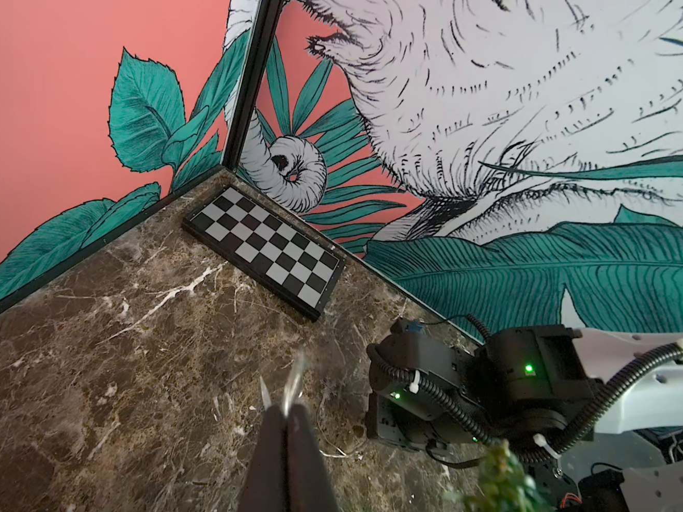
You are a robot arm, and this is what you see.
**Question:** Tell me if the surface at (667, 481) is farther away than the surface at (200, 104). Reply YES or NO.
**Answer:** NO.

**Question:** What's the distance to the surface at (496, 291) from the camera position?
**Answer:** About 742 mm.

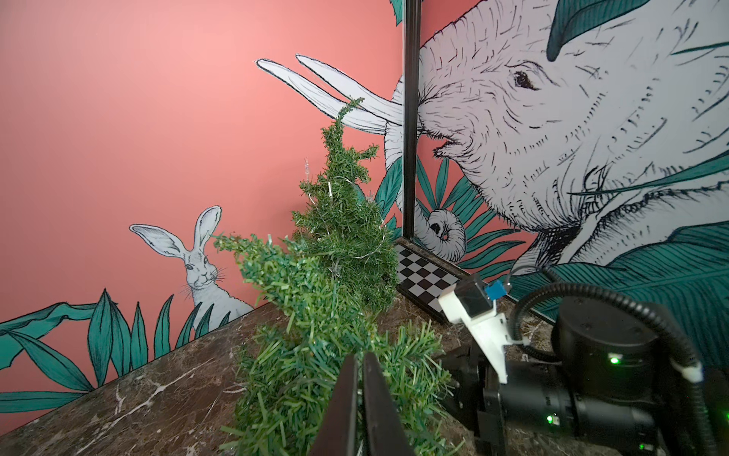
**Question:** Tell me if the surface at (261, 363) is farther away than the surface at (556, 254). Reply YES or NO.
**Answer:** NO.

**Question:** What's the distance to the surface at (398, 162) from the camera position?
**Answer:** About 866 mm.

